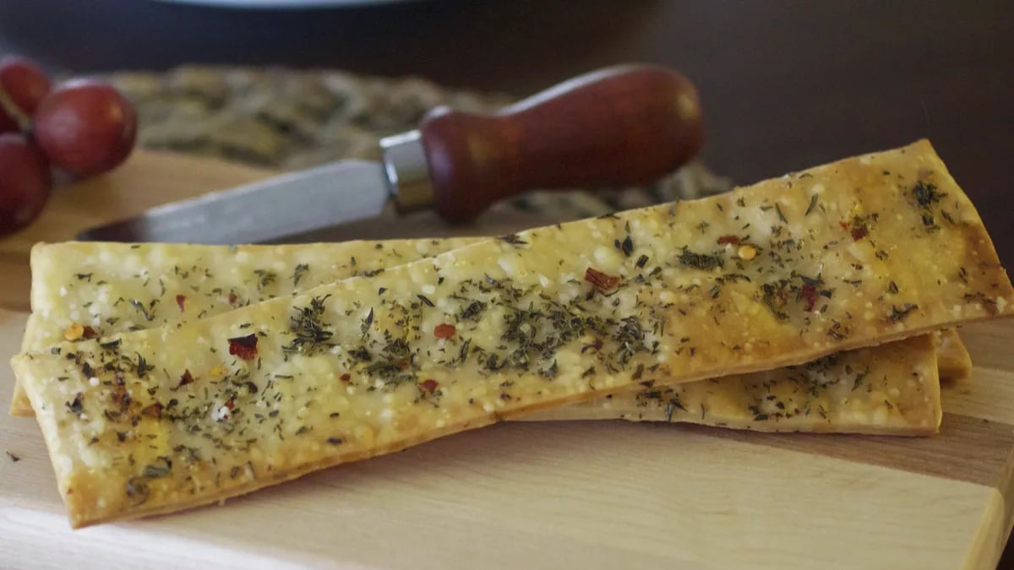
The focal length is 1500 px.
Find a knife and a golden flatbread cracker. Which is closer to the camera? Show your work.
Knife: pixel (458, 161), depth ≈ 35.3 cm
Golden flatbread cracker: pixel (209, 281), depth ≈ 31.3 cm
Comparison: 31.3 < 35.3
Answer: golden flatbread cracker
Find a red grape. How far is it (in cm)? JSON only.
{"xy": [85, 127], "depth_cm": 37.4}
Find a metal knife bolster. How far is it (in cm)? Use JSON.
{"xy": [406, 171], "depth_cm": 35.5}
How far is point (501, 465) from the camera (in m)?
0.299
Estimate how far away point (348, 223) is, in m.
0.357
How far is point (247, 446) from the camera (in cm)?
28.7
